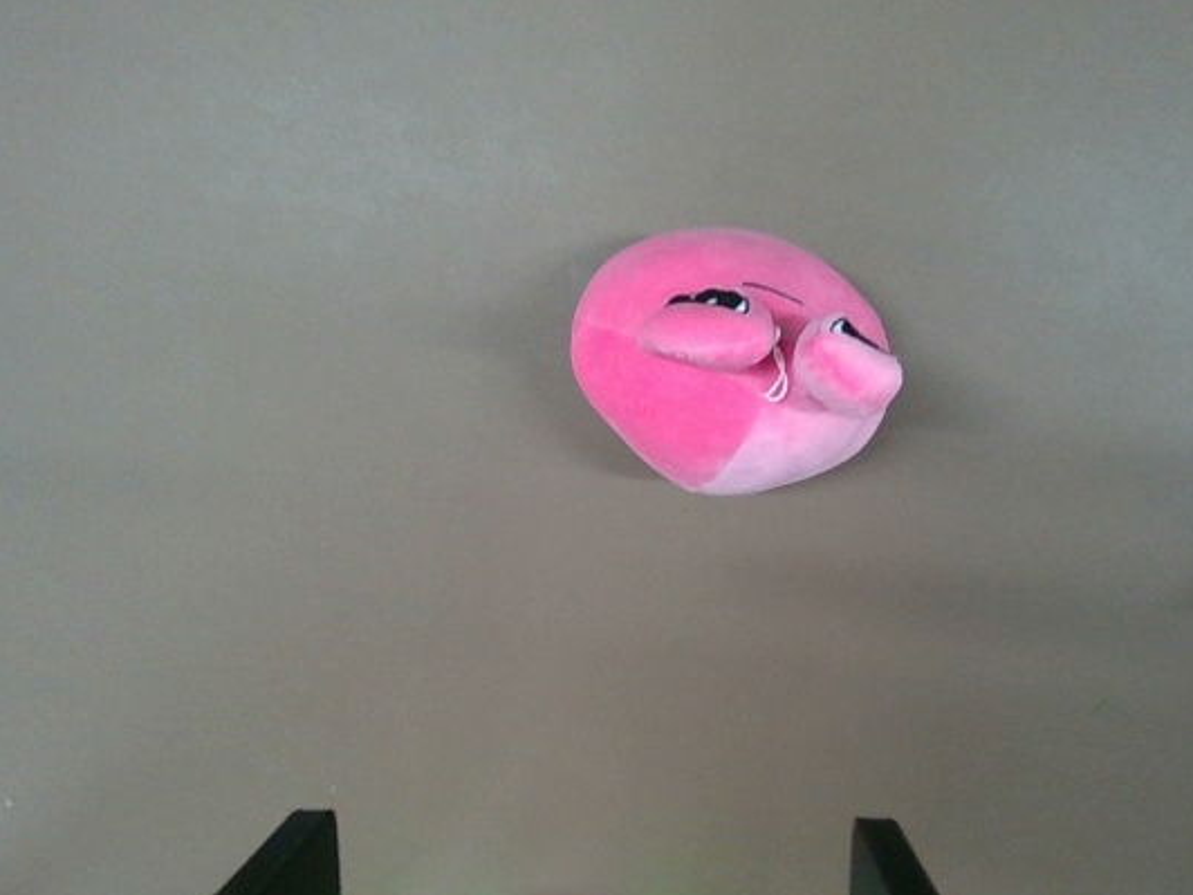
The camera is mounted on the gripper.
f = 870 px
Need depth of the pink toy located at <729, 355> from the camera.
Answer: 0.387 meters.
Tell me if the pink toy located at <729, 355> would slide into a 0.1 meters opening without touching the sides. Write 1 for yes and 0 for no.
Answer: 0
